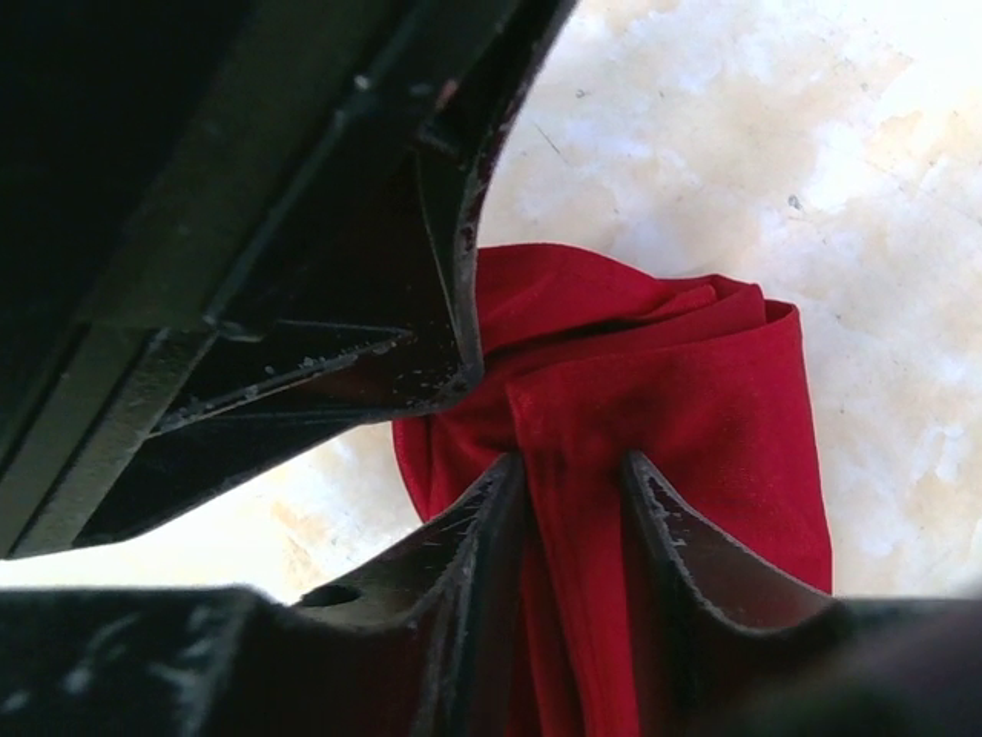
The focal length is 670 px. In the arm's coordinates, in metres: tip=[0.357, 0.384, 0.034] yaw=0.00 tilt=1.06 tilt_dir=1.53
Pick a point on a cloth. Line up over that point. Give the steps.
Cloth: pixel (645, 364)
Going straight down, the gripper lands at: (571, 464)
Gap right in the picture ≈ 0.016 m
Gap up in the picture ≈ 0.022 m
Picture right, in the arm's axes = (cos(yaw), sin(yaw)) = (cos(0.00), sin(0.00)) = (1.000, 0.000)
Picture up, in the arm's axes = (-sin(yaw), cos(yaw)) = (0.000, 1.000)
Move = gap right × picture right + gap up × picture up = 0.016 × (1.000, 0.000) + 0.022 × (0.000, 1.000) = (0.016, 0.022) m
Goal = tip + move = (0.357, 0.384) + (0.016, 0.022) = (0.373, 0.406) m
Length of the move = √(0.016² + 0.022²) = 0.027 m
Lined up already (within 0.02 m)? 0.027 ≥ 0.02, so no
